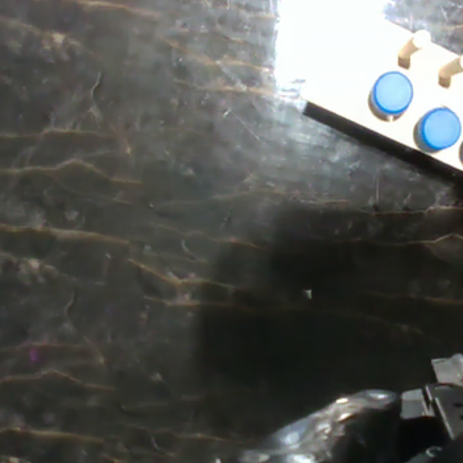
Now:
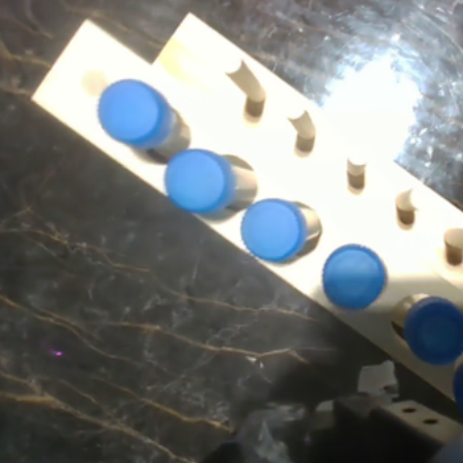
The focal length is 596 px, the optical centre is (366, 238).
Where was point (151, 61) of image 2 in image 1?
hidden
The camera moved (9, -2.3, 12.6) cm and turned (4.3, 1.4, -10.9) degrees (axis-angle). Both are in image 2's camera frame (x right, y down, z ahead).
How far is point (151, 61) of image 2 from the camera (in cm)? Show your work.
In image 1: hidden, so can't triangulate
Estimated depth ≈ 29.4 cm
